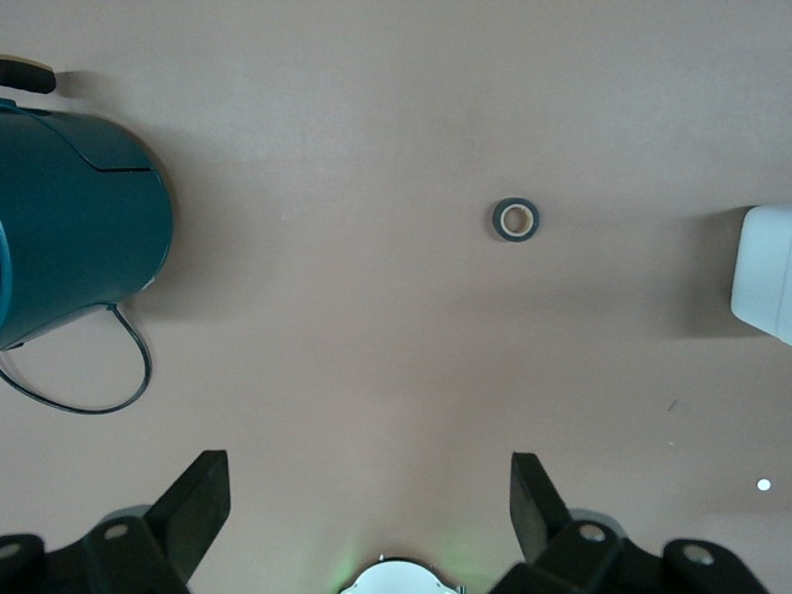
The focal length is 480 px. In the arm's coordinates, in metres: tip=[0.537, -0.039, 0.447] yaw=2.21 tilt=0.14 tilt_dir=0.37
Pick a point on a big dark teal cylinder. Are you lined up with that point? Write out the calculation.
Big dark teal cylinder: pixel (74, 228)
Going straight down, the gripper lands at: (405, 270)
Offset right in the picture ≈ -0.288 m
Offset up in the picture ≈ 0.073 m
Picture right, in the arm's axes = (cos(yaw), sin(yaw)) = (cos(2.21), sin(2.21)) = (-0.597, 0.803)
Picture up, in the arm's axes = (-sin(yaw), cos(yaw)) = (-0.803, -0.597)
Move = offset right * picture right + offset up * picture up = -0.288 * (-0.597, 0.803) + 0.073 * (-0.803, -0.597) = (0.113, -0.275) m
Goal = tip + move = (0.537, -0.039) + (0.113, -0.275) = (0.650, -0.314) m
Distance to move = sqrt(0.113^2 + (-0.275)^2) = 0.297 m
Lined up (within 0.02 m)? 0.297 >= 0.02, so no
